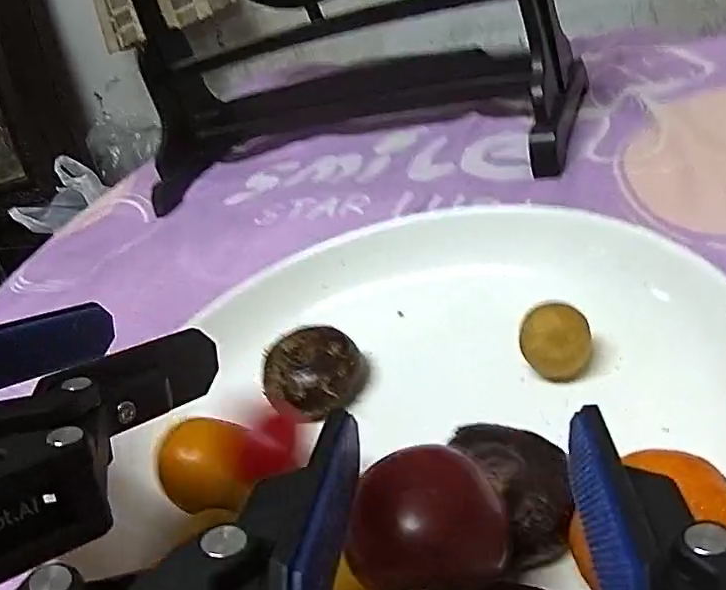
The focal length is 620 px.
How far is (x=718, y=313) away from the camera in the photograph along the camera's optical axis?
0.180 meters

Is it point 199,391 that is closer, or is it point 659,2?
point 199,391

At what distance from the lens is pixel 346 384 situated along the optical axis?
0.783 feet

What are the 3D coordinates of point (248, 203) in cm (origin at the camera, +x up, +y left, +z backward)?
(6.6, 8.5, -44.1)

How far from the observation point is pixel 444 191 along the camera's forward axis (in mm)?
360

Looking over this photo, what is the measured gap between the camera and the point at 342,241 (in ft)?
0.963

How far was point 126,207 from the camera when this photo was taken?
21.55 inches

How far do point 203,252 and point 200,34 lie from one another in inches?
40.62

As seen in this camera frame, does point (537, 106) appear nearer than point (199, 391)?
No

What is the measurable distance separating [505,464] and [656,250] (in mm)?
105

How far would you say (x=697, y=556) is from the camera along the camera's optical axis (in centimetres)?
6.7

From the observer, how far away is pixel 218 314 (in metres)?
0.285

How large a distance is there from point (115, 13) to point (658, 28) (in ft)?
3.192

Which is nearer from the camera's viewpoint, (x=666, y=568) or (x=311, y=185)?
(x=666, y=568)

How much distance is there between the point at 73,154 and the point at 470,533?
1.616 m

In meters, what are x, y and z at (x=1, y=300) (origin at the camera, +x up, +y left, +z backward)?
(-0.008, 0.315, -0.466)

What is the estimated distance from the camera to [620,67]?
1.397 ft

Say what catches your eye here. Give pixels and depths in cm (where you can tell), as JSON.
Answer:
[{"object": "dark red round fruit", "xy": [428, 526], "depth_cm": 12.7}, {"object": "orange mandarin", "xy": [688, 486]}, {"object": "white plate", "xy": [678, 296], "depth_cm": 19.8}]
